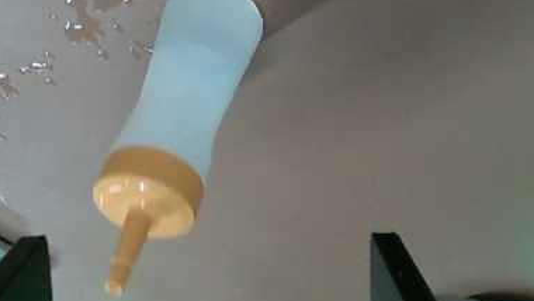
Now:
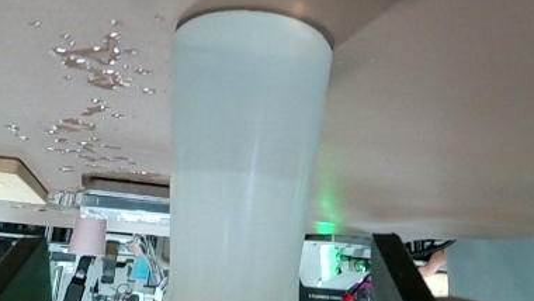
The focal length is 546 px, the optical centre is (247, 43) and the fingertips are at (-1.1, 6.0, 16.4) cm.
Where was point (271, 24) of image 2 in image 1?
out of view
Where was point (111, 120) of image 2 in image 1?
[38, 87]
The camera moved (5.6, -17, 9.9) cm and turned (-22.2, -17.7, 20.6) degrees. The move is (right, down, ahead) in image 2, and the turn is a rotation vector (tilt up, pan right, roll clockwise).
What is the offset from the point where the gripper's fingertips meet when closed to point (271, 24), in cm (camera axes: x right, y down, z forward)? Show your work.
In image 1: out of view, so can't triangulate
Depth by eye ≈ 21.5 cm
Right of the camera = (x - centre x) * depth / focal length = (271 - 247) * 21.5 / 546 = 0.9 cm
Down from the camera = (y - centre y) * depth / focal length = (24 - 43) * 21.5 / 546 = -0.7 cm
From the fingertips = (right, down, depth) - fingertips = (0.9, -0.7, 21.5) - (-1.1, 6.0, 16.4) = (2.0, -6.7, 5.1) cm
Would closing now pinch that exact spot? no
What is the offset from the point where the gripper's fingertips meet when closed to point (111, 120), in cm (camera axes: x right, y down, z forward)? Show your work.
In image 1: (38, 87)
Lens distortion: small
With the camera's turn undone = (38, 87) rotated by (22.2, 17.7, -20.6) degrees = (202, -83)
Parallax in y = -83 - 120 = -203 px
Pixels from centre = -83 - 43 = -126 px
Depth = (focal length * move down - pixels from centre * move ahead) / parallax = (546 * (-17) - (-126) * 9.9) / (-203) = (-9282 - (-1247.4)) / (-203) = -8034.6 / (-203) = 39.6 cm
Right of the camera = (x - centre x) * depth / focal length = (111 - 247) * 39.6 / 546 = -9.9 cm
Down from the camera = (y - centre y) * depth / focal length = (120 - 43) * 39.6 / 546 = 5.6 cm
From the fingertips = (right, down, depth) - fingertips = (-9.9, 5.6, 39.6) - (-1.1, 6.0, 16.4) = (-8.8, -0.4, 23.2) cm
Would closing now pinch that exact spot? no
